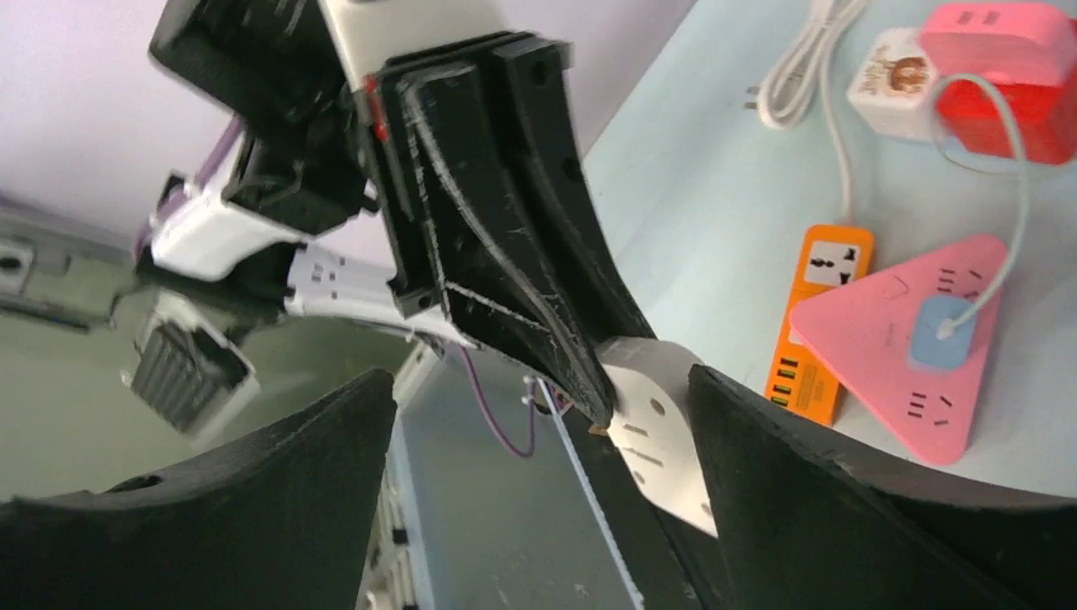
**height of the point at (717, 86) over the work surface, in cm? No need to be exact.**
Measured up from the work surface, the point at (717, 86) is at 0 cm.

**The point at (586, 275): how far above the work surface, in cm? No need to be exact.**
The point at (586, 275) is 32 cm above the work surface.

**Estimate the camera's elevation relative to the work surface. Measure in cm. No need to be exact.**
The lens's height over the work surface is 44 cm.

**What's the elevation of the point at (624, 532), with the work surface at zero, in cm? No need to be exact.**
The point at (624, 532) is 0 cm above the work surface.

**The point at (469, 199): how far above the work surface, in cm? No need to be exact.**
Measured up from the work surface, the point at (469, 199) is at 37 cm.

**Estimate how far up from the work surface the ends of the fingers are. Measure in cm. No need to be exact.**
The fingertips are 35 cm off the work surface.

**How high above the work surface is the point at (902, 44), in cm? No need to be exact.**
The point at (902, 44) is 9 cm above the work surface.

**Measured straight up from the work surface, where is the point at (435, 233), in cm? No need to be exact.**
Relative to the work surface, the height of the point at (435, 233) is 36 cm.

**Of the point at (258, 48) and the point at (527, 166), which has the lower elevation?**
Of the point at (258, 48) and the point at (527, 166), the point at (527, 166) is lower.

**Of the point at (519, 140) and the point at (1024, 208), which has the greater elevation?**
The one that's higher is the point at (519, 140).

